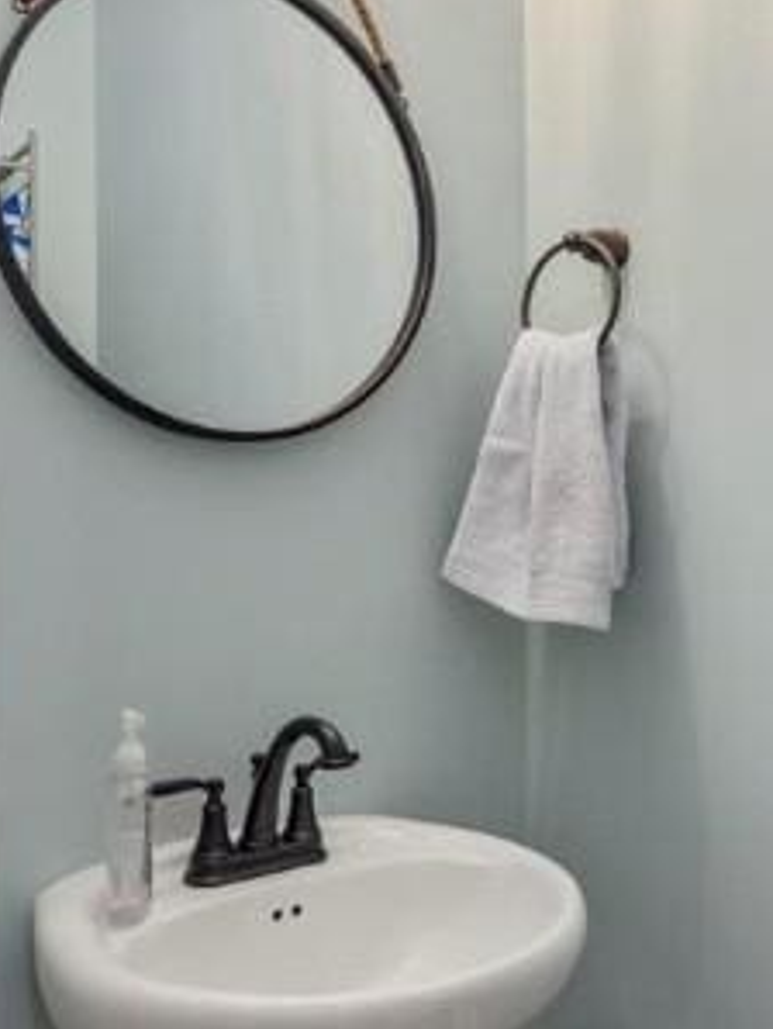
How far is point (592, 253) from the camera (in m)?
1.43
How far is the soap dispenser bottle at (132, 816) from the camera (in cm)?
111.2
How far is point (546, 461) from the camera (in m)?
1.37
